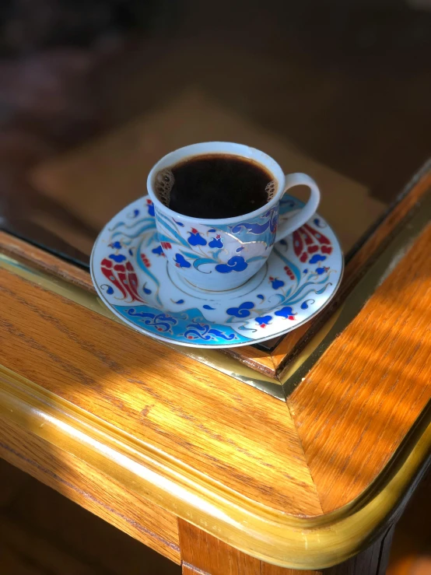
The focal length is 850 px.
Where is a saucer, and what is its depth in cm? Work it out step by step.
Pixel: (204, 309)
Edges: (92, 281), (338, 285)
Size in the image = sqrt((338 - 92)^2 + (285 - 281)^2) = 246 px
Real size ≈ 11.4 cm
Distance = focal length * real size / size in the image = 850 * 11.4 / 246 = 39.4 cm
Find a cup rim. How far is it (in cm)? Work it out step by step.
Pixel: (233, 152)
Edges: (147, 184), (284, 176)
Size in the image = sqrt((284 - 147)^2 + (184 - 176)^2) = 137 px
Real size ≈ 6.3 cm
Distance = focal length * real size / size in the image = 850 * 6.3 / 137 = 39.1 cm
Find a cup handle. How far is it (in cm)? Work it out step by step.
Pixel: (304, 210)
Edges: (282, 239), (309, 176)
Size in the image = sqrt((309 - 282)^2 + (239 - 176)^2) = 69 px
Real size ≈ 3.3 cm
Distance = focal length * real size / size in the image = 850 * 3.3 / 69 = 40.7 cm
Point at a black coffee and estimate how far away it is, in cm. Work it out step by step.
Pixel: (219, 186)
Edges: (170, 190), (272, 179)
Size in the image = sqrt((272 - 170)^2 + (190 - 179)^2) = 103 px
Real size ≈ 4.8 cm
Distance = focal length * real size / size in the image = 850 * 4.8 / 103 = 39.6 cm
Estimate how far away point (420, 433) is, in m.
0.35
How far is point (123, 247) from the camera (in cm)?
41.6
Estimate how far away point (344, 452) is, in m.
0.34
